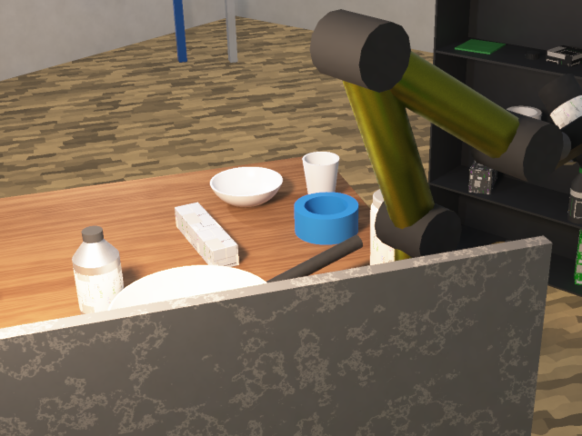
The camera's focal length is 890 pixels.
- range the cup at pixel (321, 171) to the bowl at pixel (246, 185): 0.17 m.
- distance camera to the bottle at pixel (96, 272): 1.27 m.
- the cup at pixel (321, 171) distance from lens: 1.62 m.
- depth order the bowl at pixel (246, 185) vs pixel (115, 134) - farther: Pixel (115, 134).
